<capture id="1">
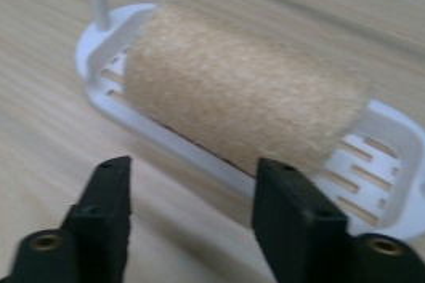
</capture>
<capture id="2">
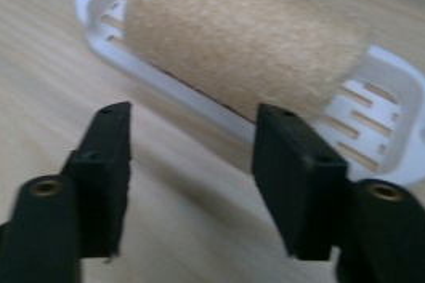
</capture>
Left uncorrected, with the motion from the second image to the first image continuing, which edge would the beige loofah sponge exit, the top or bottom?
bottom
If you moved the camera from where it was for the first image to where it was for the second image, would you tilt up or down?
down
